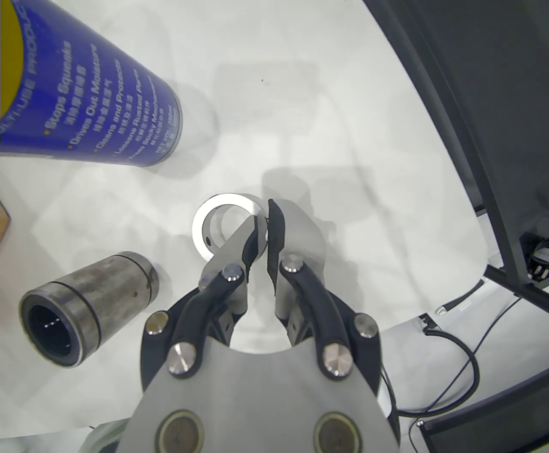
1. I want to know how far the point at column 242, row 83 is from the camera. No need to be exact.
Roughly 0.13 m from the viewpoint.
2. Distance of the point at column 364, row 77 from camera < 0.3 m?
yep
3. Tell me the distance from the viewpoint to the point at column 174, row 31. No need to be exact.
About 0.13 m.
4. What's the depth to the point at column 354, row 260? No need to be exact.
The depth is 0.14 m.
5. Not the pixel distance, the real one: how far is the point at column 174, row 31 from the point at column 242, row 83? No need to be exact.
About 0.06 m apart.
